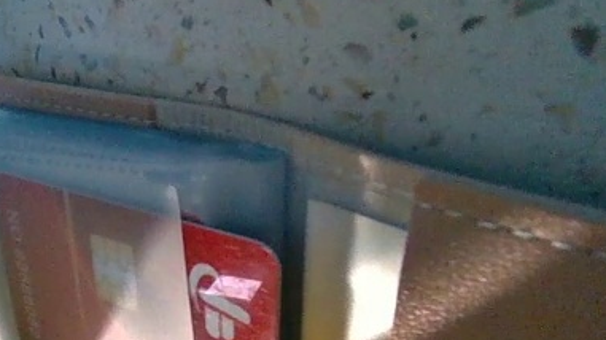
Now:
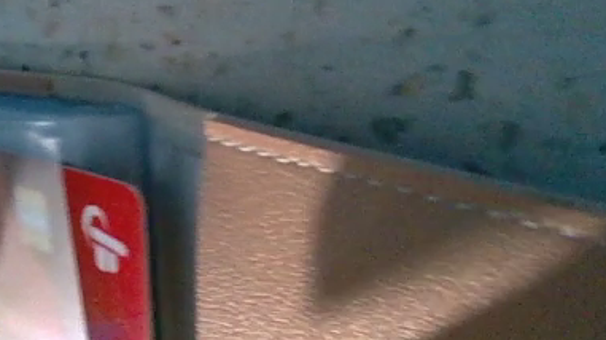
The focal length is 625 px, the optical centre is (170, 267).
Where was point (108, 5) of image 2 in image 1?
[266, 35]
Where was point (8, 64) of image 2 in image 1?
[116, 90]
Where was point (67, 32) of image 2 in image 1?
[201, 62]
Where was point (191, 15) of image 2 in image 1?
[396, 61]
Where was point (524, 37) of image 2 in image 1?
out of view
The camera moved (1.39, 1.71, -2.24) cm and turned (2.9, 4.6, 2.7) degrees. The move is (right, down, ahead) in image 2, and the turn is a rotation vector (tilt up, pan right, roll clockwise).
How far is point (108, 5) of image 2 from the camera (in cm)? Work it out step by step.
Same point in image 1: (266, 35)
Lens distortion: small
Without the rotation = (266, 35) rotated by (-2.9, -4.6, -2.7) degrees = (204, 69)
Shift in x = 204 - 108 = 96 px
Pixels from centre = 204 - 170 = 34 px
Depth = (focal length * move right - pixels from centre * move ahead) / shift = (625 * 1.39 - 34 * (-2.24)) / 96 = (868.75 - (-76.16)) / 96 = 944.91 / 96 = 9.8 cm
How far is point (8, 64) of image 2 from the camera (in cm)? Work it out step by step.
Same point in image 1: (116, 90)
Lens distortion: small
Without the rotation = (116, 90) rotated by (-2.9, -4.6, -2.7) degrees = (58, 126)
Shift in y = 126 - 64 = 62 px
Pixels from centre = 126 - 267 = -141 px
Depth = (focal length * move down - pixels from centre * move ahead) / shift = (625 * 1.71 - (-141) * (-2.24)) / 62 = (1068.75 - 315.84) / 62 = 752.91 / 62 = 12.1 cm
